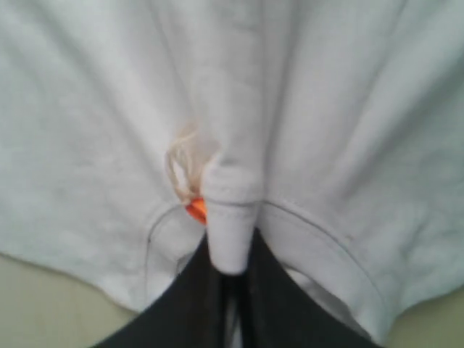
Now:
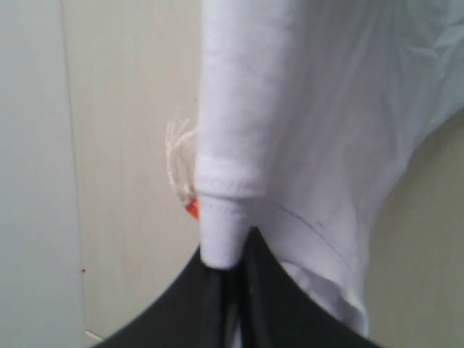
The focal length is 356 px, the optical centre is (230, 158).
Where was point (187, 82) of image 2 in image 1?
out of view
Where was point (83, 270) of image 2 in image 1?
out of view
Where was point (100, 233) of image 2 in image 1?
out of view
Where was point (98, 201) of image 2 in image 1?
out of view
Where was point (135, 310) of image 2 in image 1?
out of view
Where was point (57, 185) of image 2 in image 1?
out of view
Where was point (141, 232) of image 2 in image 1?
out of view
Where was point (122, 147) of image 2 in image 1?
out of view
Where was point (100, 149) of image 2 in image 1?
out of view
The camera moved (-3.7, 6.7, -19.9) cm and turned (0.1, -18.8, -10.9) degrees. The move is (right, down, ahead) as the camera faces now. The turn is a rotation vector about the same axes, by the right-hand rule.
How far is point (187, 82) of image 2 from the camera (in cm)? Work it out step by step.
Same point in image 1: out of view, so can't triangulate
Depth ≈ 43.5 cm
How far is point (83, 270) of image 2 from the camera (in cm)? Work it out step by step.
Same point in image 1: out of view, so can't triangulate
Depth ≈ 61.5 cm
